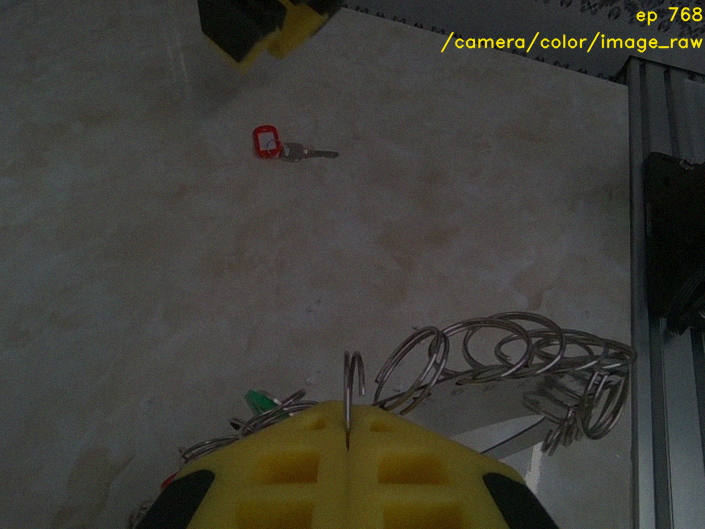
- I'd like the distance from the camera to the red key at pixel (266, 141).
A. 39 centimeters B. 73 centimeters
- A. 39 centimeters
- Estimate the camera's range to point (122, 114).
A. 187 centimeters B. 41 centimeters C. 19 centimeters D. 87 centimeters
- B. 41 centimeters
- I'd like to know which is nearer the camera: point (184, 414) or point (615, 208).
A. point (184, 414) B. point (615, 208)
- A. point (184, 414)
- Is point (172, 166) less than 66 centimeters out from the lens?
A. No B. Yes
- B. Yes
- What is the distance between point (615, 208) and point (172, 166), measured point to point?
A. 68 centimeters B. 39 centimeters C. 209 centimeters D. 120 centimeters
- B. 39 centimeters
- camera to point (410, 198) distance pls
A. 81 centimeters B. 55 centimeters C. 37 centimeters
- C. 37 centimeters
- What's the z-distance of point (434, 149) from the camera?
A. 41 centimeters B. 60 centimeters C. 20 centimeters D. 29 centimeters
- A. 41 centimeters
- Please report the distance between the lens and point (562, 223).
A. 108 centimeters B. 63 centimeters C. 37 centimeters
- C. 37 centimeters
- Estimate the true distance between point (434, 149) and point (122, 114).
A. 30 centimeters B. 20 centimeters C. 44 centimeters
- A. 30 centimeters
